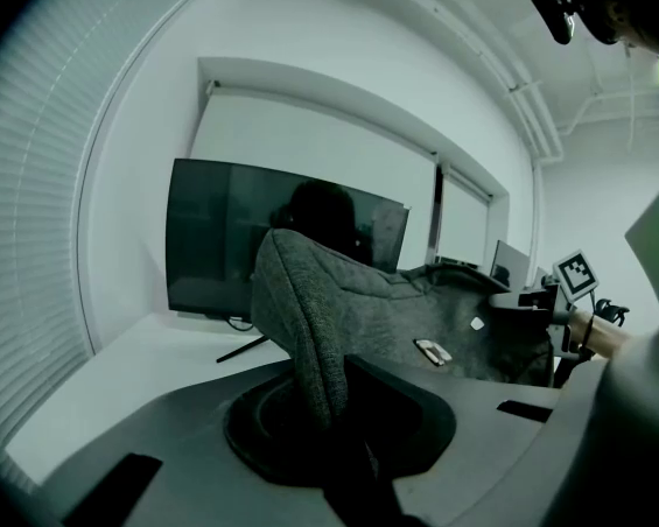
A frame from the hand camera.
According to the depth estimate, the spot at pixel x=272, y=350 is 0.434 metres from the camera.
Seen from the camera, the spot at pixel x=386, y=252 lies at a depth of 0.482 metres.
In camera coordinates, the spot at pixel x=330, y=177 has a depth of 0.739 metres.
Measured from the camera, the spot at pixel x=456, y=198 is 1.072 metres away.
